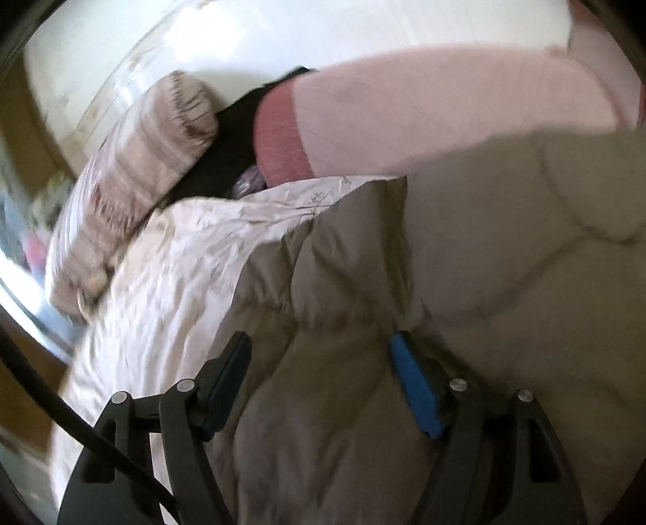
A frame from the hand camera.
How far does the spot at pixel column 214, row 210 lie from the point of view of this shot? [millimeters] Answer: 389 millimeters
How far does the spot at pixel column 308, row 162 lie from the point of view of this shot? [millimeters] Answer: 338 millimeters
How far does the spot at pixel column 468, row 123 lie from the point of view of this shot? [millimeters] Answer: 249 millimeters
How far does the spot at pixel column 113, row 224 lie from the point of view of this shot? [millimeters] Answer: 381 millimeters
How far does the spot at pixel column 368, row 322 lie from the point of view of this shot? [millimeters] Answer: 126 millimeters
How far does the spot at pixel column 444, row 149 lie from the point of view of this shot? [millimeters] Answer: 274 millimeters
